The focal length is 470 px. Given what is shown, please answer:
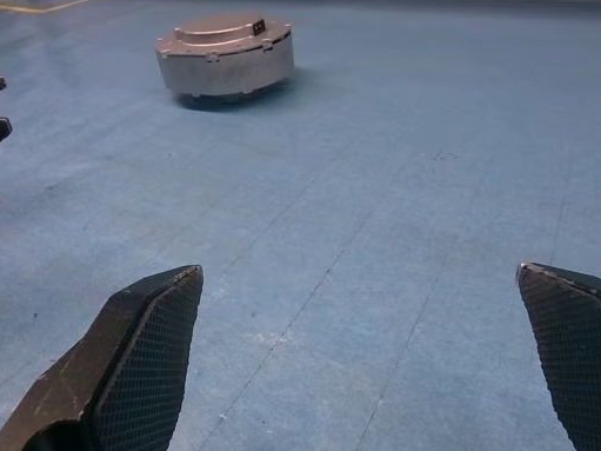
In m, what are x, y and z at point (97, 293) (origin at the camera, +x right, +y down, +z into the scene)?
(-0.089, 0.030, 0.203)

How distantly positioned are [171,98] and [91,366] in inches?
13.76

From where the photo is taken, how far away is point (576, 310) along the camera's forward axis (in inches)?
3.16

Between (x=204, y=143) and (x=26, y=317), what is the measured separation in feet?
0.520

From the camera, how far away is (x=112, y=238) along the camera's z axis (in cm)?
23.6

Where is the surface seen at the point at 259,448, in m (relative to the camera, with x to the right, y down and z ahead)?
(-0.013, 0.068, 0.141)

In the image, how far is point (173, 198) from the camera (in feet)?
0.855

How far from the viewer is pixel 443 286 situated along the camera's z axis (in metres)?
0.188

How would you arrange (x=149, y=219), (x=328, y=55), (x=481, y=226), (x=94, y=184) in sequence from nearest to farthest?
(x=481, y=226) < (x=149, y=219) < (x=94, y=184) < (x=328, y=55)

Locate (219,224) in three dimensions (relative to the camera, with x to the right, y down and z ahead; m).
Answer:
(-0.041, -0.001, 0.238)

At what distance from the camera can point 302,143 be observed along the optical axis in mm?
301

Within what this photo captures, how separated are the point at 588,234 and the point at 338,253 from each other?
0.371ft

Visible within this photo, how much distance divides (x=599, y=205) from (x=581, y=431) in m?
0.180

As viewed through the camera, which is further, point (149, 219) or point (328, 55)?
point (328, 55)

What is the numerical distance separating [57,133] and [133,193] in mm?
129

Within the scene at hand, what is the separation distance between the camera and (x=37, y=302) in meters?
0.203

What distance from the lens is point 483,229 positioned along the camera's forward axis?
0.706 ft

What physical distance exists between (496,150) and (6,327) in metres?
0.267

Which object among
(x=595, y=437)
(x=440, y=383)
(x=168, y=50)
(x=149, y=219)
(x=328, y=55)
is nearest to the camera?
(x=595, y=437)

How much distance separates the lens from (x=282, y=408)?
151mm

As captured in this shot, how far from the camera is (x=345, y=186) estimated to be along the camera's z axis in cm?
25.5

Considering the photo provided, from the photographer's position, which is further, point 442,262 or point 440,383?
point 442,262
